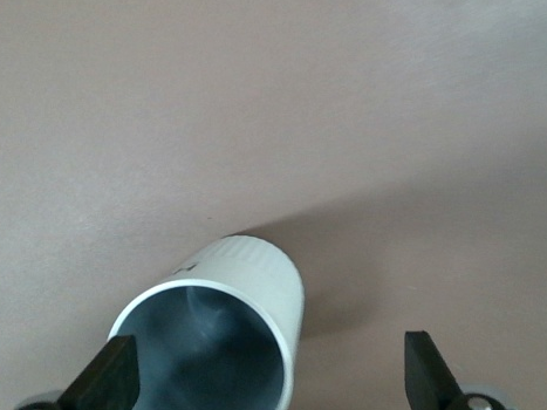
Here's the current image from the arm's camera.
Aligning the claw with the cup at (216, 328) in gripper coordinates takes 3.7 cm left and 3.6 cm down.
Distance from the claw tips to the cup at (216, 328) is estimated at 9.9 cm.
